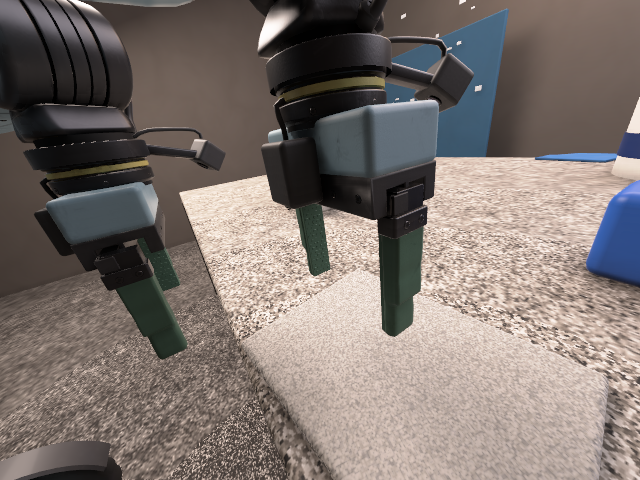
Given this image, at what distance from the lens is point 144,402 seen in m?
0.983

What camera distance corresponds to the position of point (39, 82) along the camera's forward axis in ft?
0.446

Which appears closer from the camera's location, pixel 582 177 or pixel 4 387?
pixel 582 177

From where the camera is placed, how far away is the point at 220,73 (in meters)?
2.394

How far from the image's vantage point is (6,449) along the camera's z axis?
88.1 centimetres

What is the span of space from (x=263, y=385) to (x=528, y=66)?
8.175ft

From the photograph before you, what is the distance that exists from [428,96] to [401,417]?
23.0 centimetres

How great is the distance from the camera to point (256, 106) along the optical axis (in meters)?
2.660

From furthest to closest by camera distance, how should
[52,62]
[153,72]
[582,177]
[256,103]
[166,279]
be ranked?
[256,103] → [153,72] → [582,177] → [166,279] → [52,62]

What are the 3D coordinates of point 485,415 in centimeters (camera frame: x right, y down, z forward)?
(11.9, 12.6, 16.7)

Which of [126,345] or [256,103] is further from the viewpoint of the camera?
[256,103]

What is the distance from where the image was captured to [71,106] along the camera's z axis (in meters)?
0.156

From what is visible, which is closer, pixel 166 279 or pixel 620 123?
pixel 166 279

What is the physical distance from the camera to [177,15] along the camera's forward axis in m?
2.105

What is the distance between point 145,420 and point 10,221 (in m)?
2.302

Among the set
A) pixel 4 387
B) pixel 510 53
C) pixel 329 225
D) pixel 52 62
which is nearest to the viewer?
pixel 52 62

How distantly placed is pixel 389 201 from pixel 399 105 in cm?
4.0

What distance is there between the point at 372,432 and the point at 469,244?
362 mm

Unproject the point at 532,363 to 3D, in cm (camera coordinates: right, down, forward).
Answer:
(18.0, 10.4, 19.7)

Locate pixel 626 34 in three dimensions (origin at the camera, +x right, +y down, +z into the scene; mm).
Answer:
(1695, -1136, 1286)

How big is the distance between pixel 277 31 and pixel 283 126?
41 millimetres

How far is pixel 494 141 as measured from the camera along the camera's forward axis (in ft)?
6.388

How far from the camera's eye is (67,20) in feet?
0.459
